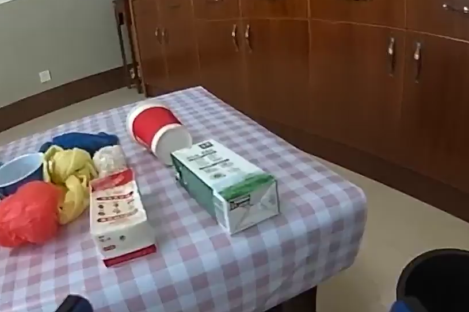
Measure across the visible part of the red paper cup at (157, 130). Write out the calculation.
True size ≈ 5.6 cm
Edge pixels: (143, 145), (174, 114)
Apparent size = √((174 - 143)² + (145 - 114)²) = 44 px
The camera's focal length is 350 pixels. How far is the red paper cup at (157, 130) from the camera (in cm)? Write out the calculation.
Depth = focal length · true size / apparent size = 350 · 5.6 / 44 = 44.5 cm
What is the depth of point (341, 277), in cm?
84.9
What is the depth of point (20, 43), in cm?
211.0
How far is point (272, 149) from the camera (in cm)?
45.1
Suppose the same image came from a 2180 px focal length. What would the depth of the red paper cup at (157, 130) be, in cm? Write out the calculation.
Depth = focal length · true size / apparent size = 2180 · 5.6 / 44 = 277.5 cm
